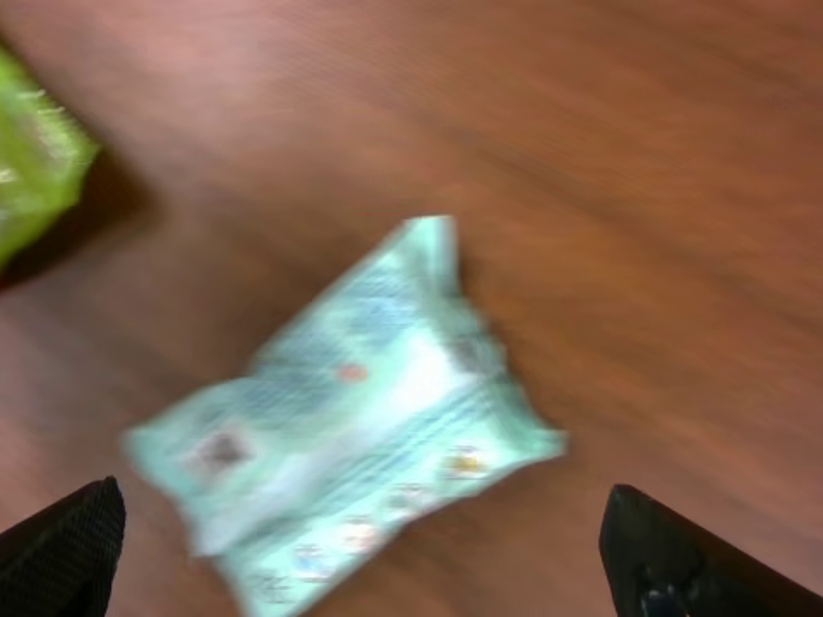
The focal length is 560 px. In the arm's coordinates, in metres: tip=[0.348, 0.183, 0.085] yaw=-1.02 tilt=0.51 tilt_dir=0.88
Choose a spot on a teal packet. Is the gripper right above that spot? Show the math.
Teal packet: at (376, 420)
Where the gripper would land: (408, 434)
Gap right in the image ≈ -0.010 m
Gap up in the image ≈ 0.004 m
Image right, in the arm's axes = (cos(yaw), sin(yaw)) = (cos(-1.02), sin(-1.02)) = (0.523, -0.852)
Image up, in the arm's axes = (-sin(yaw), cos(yaw)) = (0.852, 0.523)
Move = gap right · image right + gap up · image up = -0.010 · (0.523, -0.852) + 0.004 · (0.852, 0.523) = (-0.002, 0.011) m
Target = tip + move = (0.348, 0.183) + (-0.002, 0.011) = (0.346, 0.194) m
Distance to move = √((-0.002)² + 0.011²) = 0.011 m
Lined up (within 0.02 m)? 0.011 < 0.02, so yes
